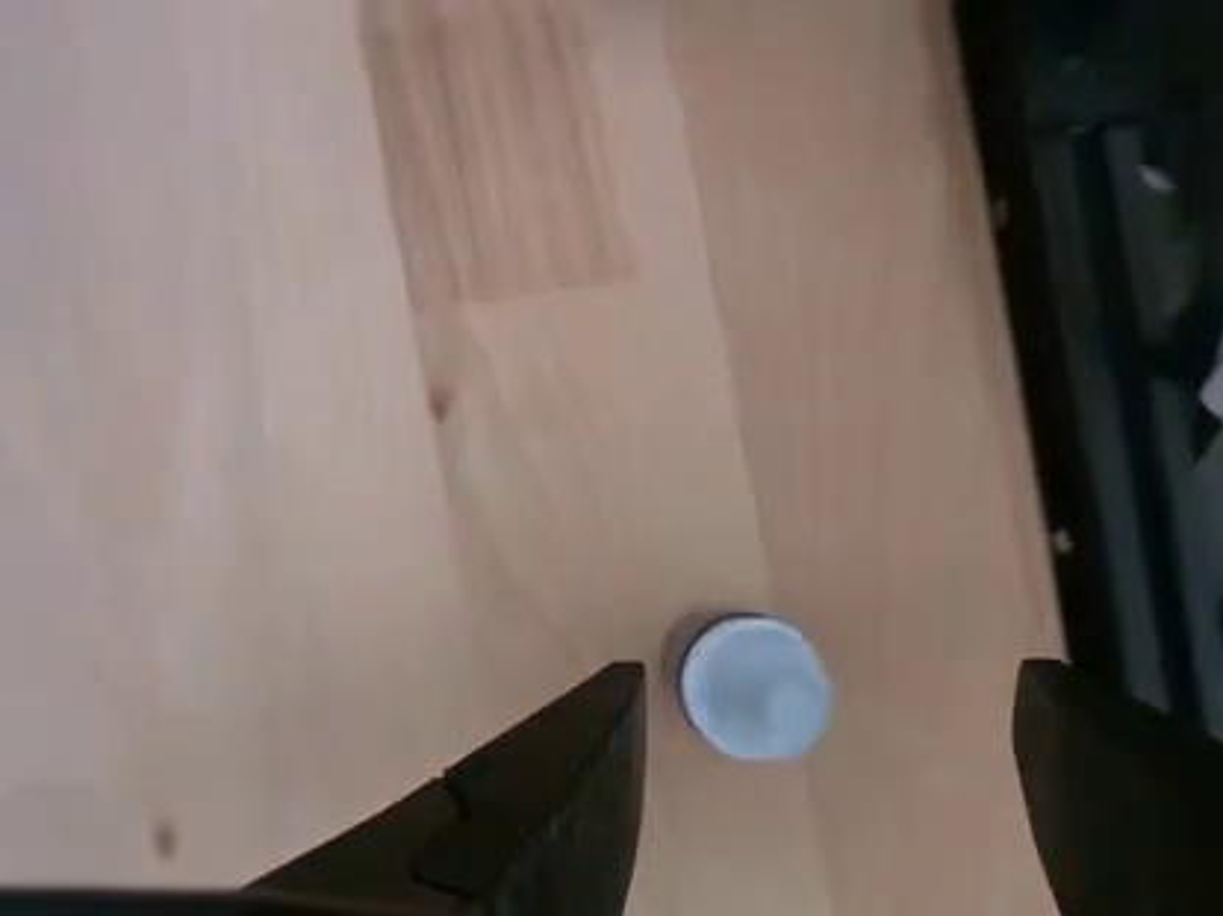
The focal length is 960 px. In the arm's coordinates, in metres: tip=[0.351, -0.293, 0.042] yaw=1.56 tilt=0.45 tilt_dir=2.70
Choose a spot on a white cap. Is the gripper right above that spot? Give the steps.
White cap: at (755, 687)
Where the gripper would land: (748, 684)
Offset right in the picture ≈ 0.001 m
Offset up in the picture ≈ 0.000 m
Picture right, in the arm's axes = (cos(yaw), sin(yaw)) = (cos(1.56), sin(1.56)) = (0.011, 1.000)
Picture up, in the arm's axes = (-sin(yaw), cos(yaw)) = (-1.000, 0.011)
Move = offset right * picture right + offset up * picture up = 0.001 * (0.011, 1.000) + 0.000 * (-1.000, 0.011) = (0.000, 0.001) m
Goal = tip + move = (0.351, -0.293) + (0.000, 0.001) = (0.351, -0.292) m
Distance to move = sqrt(0.000^2 + 0.001^2) = 0.001 m
Lined up (within 0.02 m)? 0.001 < 0.02, so yes
